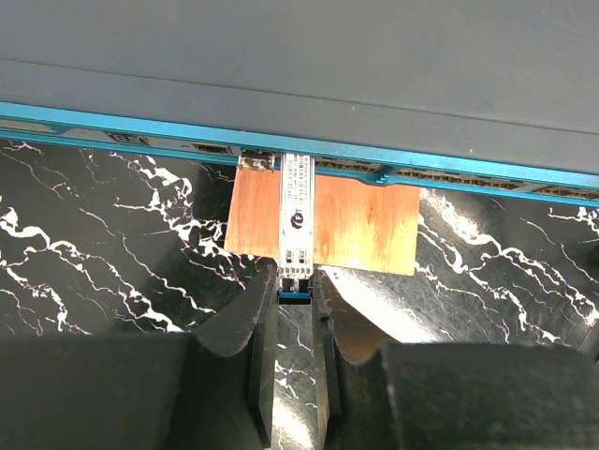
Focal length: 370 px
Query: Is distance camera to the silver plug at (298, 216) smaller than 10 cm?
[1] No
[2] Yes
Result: [1] No
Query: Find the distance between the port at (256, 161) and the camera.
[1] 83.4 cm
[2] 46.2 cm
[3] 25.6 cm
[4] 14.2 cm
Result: [4] 14.2 cm
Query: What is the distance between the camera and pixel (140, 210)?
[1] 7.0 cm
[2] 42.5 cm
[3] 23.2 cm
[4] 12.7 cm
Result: [2] 42.5 cm
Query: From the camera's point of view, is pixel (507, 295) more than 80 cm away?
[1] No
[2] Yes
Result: [1] No
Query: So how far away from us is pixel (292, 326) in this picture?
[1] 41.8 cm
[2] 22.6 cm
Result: [1] 41.8 cm
